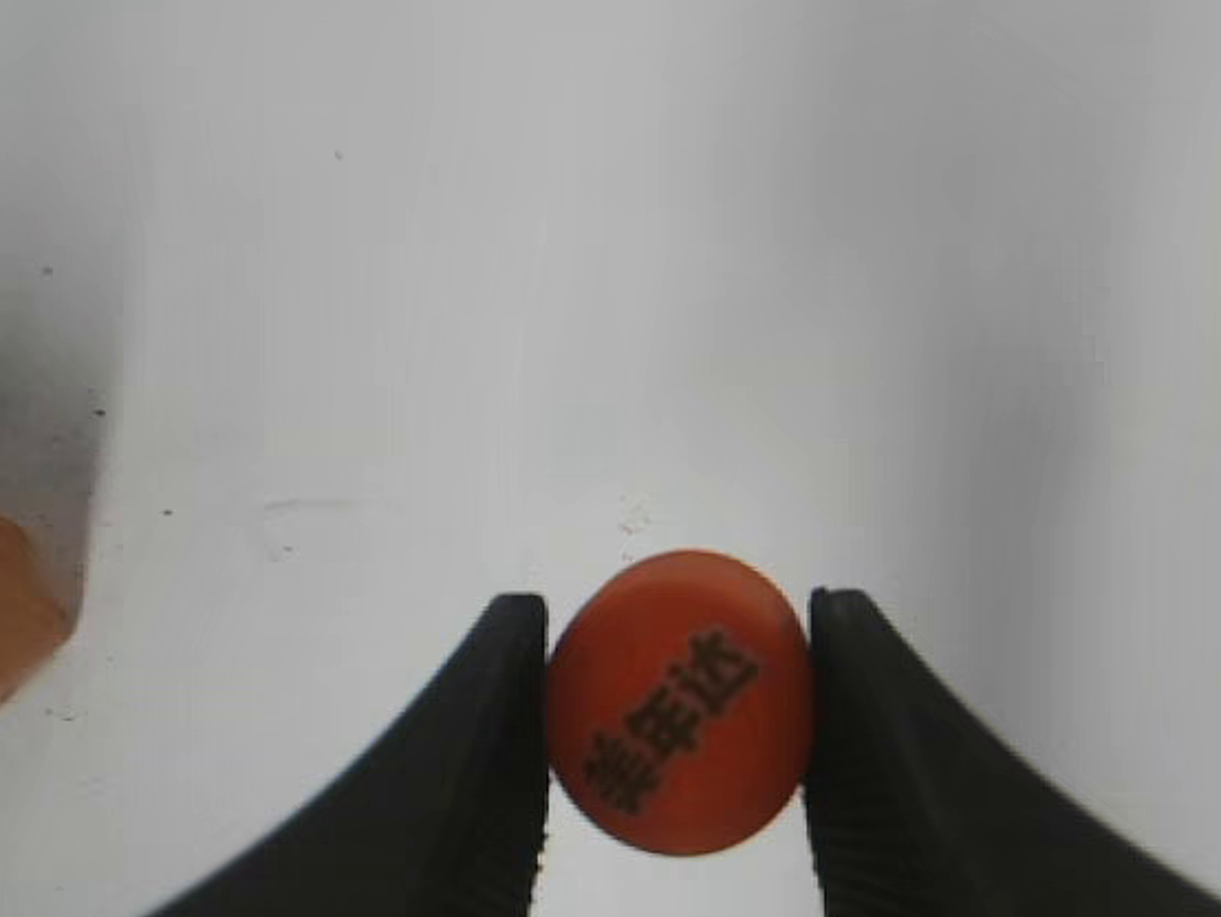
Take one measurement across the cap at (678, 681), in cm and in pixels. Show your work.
True span ~ 3.1 cm
Endpoints: (678, 549), (678, 856)
Span in the image = 856 - 549 = 307 px
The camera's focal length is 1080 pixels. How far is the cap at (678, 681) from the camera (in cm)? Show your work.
Distance = focal length * true span / span in the image = 1080 * 3.1 / 307 = 10.9 cm
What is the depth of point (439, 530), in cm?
31.2
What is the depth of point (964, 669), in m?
0.305
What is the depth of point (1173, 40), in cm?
30.0
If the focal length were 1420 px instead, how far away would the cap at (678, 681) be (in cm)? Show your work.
Distance = focal length * true span / span in the image = 1420 * 3.1 / 307 = 14.3 cm
